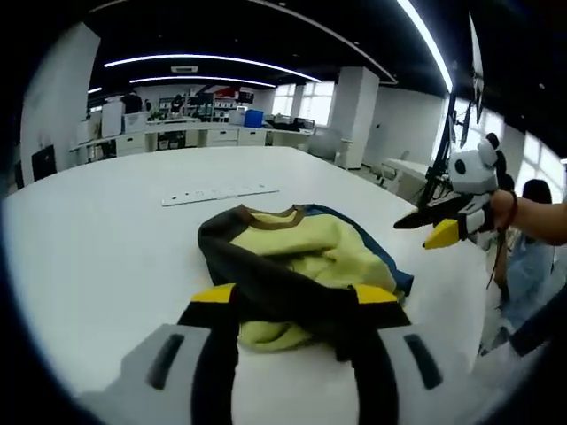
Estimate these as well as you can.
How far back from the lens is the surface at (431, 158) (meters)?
3.35m
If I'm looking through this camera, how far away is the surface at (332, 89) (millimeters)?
4484mm
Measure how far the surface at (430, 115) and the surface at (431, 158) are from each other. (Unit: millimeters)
1078mm
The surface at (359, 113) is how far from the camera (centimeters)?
365cm
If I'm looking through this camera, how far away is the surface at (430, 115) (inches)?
123in
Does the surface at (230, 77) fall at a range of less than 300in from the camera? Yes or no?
yes
